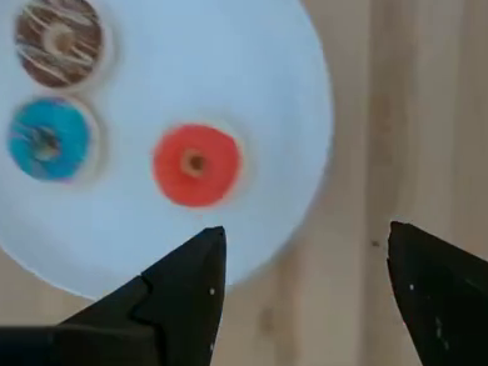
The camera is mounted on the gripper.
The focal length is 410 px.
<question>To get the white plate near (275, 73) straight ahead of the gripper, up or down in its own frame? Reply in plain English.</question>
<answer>In the end effector's frame, pointing straight at the white plate near (275, 73) requires the gripper to move up.</answer>
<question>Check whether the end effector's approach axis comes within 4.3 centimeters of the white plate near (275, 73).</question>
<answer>yes</answer>
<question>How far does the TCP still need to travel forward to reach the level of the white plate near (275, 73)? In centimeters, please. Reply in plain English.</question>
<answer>The remaining forward travel before the fingers are even with the white plate near (275, 73) is 10.8 centimeters.</answer>
